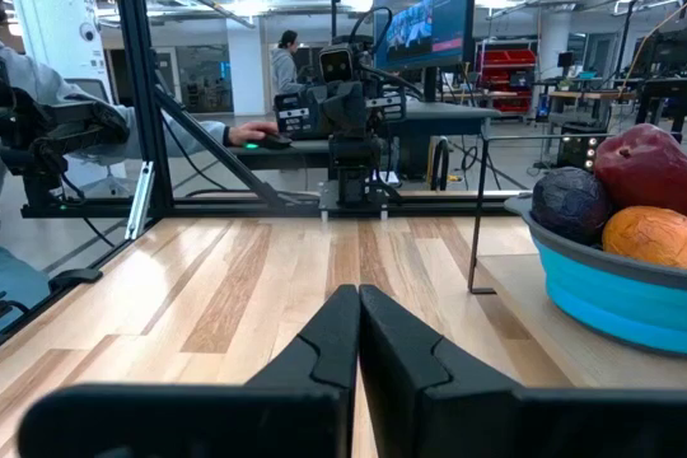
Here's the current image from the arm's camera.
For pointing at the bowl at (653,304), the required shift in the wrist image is down.
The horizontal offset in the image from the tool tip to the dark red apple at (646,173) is 9 inches right.
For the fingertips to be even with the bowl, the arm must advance 6 inches.
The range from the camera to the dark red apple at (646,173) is 12 inches.
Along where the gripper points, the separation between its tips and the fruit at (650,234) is 6 inches.
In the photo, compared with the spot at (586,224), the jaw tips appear lower.
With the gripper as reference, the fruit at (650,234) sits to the right.
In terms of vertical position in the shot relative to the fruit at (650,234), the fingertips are further down.
